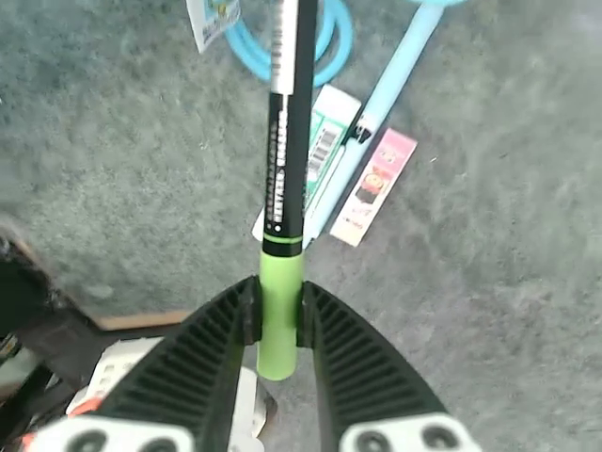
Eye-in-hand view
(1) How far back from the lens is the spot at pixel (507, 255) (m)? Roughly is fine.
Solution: 0.23 m.
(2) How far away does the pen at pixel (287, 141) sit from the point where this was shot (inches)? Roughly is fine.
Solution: 4 in.
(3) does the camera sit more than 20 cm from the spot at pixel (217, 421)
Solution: No.
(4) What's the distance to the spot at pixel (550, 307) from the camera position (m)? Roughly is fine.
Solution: 0.25 m.
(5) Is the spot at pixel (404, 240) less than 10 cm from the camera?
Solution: No.
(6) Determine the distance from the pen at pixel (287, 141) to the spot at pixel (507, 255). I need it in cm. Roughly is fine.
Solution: 17 cm.
